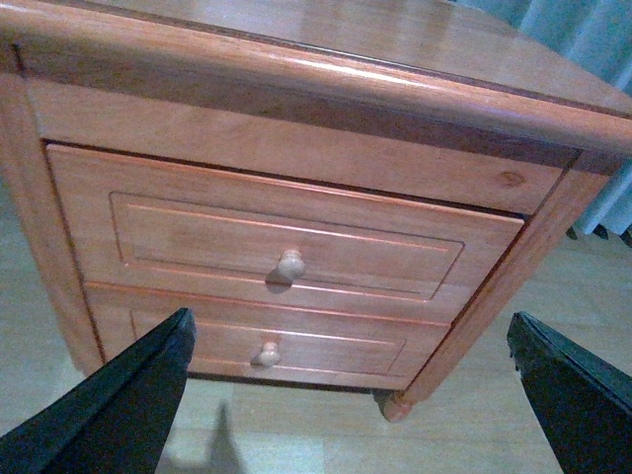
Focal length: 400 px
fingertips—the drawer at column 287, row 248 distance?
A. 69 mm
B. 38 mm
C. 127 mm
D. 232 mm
D
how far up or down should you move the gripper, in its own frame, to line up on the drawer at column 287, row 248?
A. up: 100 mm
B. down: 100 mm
B
